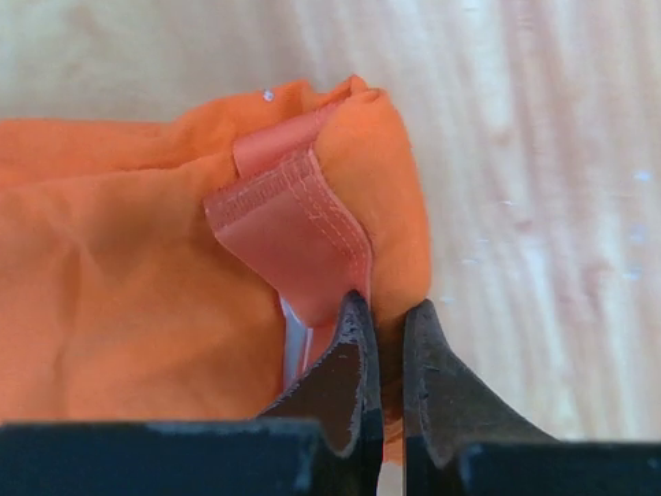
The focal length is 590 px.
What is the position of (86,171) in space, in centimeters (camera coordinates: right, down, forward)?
(-5.9, -1.9, 15.1)

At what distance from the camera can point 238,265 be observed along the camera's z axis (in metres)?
0.153

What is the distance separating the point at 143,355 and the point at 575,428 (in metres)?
0.125

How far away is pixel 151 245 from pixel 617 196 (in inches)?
4.86

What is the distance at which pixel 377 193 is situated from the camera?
0.130 meters

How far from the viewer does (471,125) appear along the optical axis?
15.3 cm

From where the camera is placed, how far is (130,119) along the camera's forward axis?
159mm

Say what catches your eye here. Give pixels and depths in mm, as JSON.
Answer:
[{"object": "orange underwear", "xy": [69, 304], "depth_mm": 156}]

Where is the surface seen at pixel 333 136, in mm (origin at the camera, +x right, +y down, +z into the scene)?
(1, -24, 128)

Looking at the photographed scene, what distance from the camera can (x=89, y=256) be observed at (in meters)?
0.153

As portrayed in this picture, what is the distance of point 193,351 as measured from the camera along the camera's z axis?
15.8cm

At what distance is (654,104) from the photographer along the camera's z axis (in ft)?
0.484

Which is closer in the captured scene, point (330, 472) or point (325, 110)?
point (330, 472)

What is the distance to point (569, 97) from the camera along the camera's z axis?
0.489ft

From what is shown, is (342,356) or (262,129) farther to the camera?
(262,129)

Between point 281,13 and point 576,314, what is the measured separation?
0.114 metres
